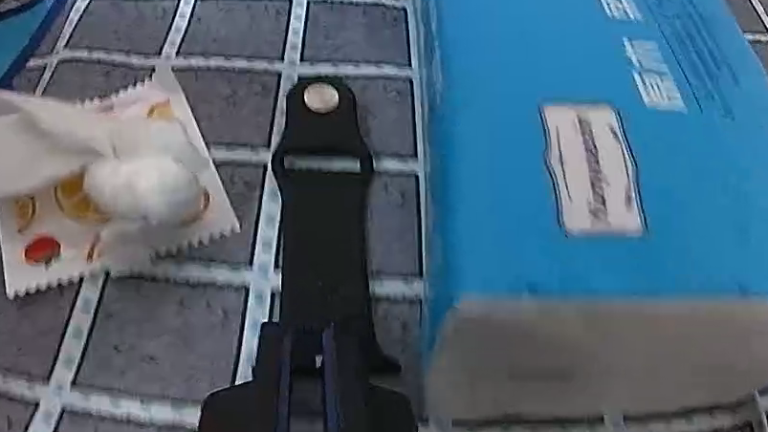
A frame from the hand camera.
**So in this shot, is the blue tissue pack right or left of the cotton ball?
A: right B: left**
A

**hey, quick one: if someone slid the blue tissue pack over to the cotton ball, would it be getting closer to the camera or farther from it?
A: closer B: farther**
B

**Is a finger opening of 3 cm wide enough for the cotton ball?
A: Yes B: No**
A

